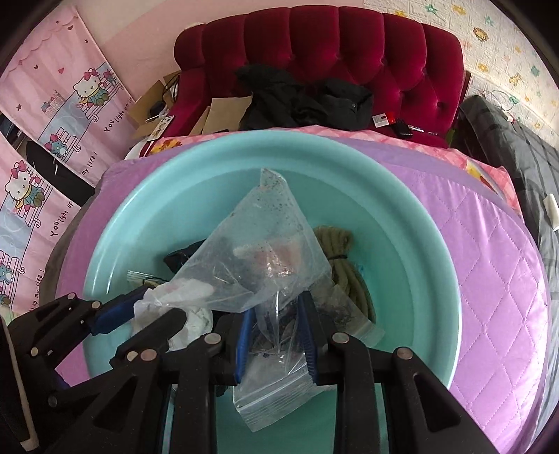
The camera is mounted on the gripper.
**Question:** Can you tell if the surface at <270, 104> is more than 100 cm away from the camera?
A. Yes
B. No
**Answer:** B. No

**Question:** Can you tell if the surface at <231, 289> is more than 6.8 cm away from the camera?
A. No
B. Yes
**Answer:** B. Yes

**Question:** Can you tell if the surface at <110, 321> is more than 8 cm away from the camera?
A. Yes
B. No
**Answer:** A. Yes

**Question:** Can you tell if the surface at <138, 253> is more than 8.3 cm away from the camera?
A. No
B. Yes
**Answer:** B. Yes

